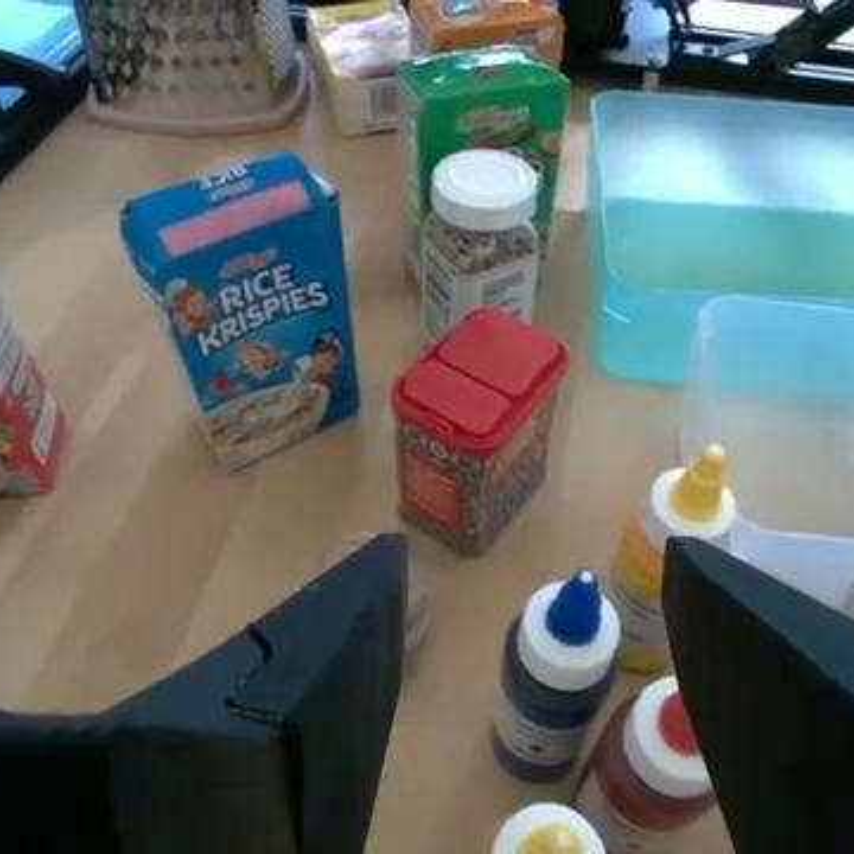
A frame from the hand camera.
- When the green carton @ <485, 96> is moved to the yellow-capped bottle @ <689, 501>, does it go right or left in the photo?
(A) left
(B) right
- B
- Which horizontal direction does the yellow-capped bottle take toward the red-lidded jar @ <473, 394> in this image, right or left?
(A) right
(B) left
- B
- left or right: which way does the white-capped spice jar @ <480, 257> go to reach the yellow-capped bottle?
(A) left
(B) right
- B
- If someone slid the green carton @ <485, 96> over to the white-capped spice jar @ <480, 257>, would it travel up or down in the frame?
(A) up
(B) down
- B
